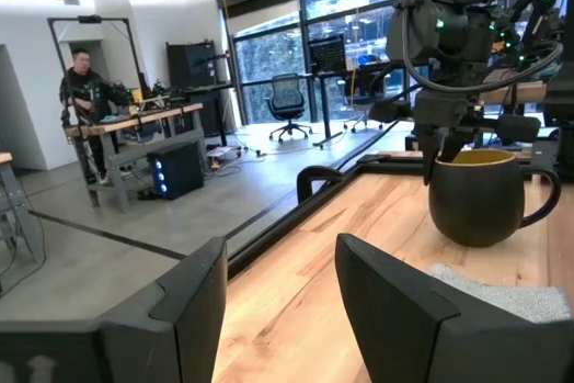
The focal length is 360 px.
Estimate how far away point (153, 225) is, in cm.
266.1
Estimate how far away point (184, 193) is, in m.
3.229
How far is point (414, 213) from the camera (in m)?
0.560
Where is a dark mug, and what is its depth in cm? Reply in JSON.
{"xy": [475, 192], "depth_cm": 42.6}
